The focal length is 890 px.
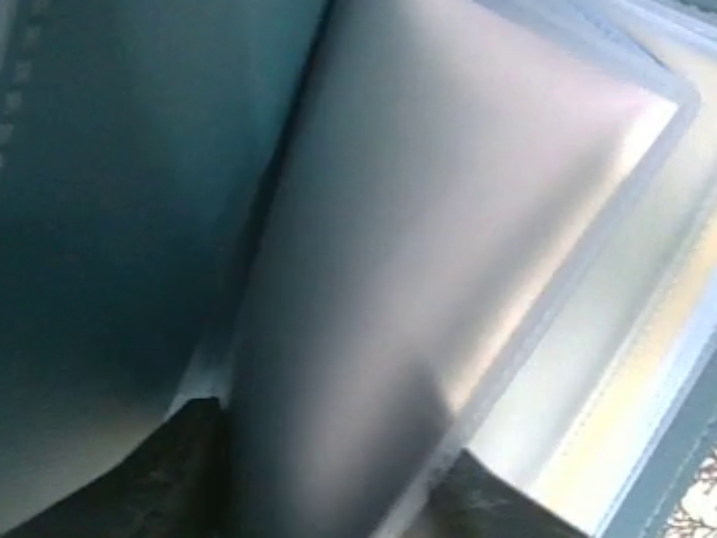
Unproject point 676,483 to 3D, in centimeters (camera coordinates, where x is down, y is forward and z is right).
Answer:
(3.9, 16.2, 5.8)

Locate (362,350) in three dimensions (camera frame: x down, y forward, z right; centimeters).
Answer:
(1.0, 11.2, 0.0)

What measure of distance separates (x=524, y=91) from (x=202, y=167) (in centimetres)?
4.0

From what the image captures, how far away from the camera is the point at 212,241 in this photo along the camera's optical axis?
0.398 feet

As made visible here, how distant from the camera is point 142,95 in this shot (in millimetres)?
97

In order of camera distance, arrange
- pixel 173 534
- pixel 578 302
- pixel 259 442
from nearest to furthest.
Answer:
pixel 173 534 → pixel 259 442 → pixel 578 302

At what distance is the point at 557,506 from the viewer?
165mm

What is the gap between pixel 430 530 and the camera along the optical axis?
4.22 inches

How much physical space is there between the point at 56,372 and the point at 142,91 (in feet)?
0.122

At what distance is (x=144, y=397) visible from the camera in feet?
0.421

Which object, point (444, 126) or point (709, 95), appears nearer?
point (444, 126)

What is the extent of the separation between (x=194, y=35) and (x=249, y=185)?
0.090 feet

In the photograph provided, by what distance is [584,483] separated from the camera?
0.163 meters

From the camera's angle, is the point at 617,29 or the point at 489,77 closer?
the point at 489,77

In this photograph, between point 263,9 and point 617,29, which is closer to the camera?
point 263,9

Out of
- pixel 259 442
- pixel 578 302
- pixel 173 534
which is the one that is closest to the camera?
pixel 173 534

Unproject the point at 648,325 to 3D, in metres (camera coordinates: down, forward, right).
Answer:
(0.010, 0.153, 0.049)

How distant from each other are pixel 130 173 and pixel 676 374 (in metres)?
0.102

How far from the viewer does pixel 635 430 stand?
159 millimetres

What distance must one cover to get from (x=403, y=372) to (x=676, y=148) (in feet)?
0.206

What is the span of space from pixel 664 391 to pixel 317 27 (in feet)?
0.289

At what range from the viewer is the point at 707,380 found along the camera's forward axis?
0.155 m

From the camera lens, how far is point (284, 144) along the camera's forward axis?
4.91 inches
